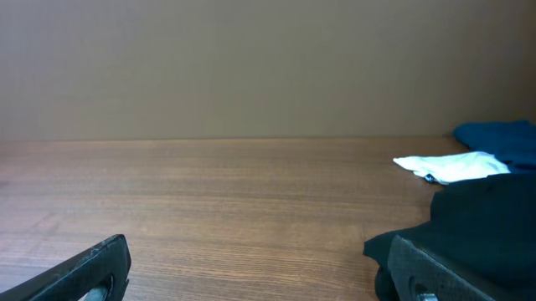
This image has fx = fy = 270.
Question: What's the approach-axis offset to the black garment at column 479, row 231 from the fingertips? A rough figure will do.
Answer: Estimated 154 mm.

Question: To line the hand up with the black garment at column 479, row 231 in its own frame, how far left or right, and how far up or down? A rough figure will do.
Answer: Move the gripper 227 mm right and 127 mm down.

